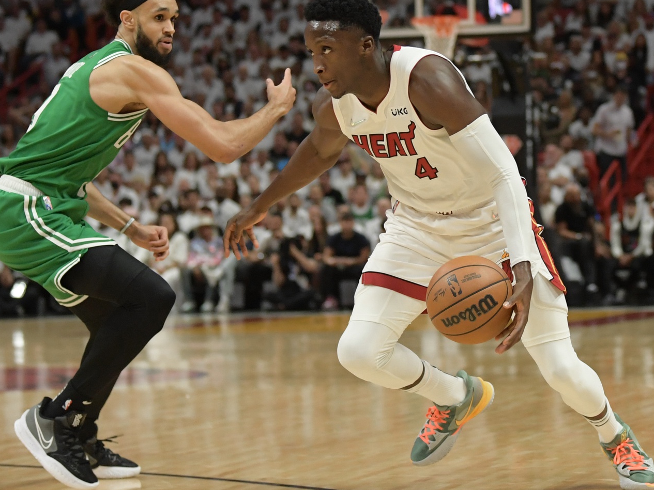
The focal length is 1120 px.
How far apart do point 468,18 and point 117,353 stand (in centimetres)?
861

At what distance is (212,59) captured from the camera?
18950mm

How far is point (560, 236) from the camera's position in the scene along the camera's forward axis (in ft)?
44.9

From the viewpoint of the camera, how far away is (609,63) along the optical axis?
17049mm

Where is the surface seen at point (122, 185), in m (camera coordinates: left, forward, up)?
(2.96, 16.25, 0.86)

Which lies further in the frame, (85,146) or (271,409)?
(271,409)

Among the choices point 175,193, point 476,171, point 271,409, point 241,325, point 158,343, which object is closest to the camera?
point 476,171

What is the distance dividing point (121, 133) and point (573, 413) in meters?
2.95

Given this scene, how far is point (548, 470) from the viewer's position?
15.1 feet

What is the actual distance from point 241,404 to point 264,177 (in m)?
9.58

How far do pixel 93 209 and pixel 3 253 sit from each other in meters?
0.51

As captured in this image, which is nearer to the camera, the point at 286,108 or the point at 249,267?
the point at 286,108

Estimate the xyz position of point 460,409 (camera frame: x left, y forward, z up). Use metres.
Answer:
(-0.57, 4.79, -0.70)

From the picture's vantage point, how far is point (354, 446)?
5.24 meters

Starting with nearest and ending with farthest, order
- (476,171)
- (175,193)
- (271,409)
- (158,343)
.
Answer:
(476,171), (271,409), (158,343), (175,193)

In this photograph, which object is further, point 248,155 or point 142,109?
point 248,155

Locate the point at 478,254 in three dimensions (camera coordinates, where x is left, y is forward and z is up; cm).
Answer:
(-60, 442, -4)

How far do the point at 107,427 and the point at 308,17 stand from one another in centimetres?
271

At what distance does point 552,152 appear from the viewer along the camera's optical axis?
1514 centimetres

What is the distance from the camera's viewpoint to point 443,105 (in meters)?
4.08

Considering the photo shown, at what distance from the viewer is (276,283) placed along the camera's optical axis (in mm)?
14449

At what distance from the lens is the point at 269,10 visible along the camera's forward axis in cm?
1977

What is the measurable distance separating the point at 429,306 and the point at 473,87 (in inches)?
363
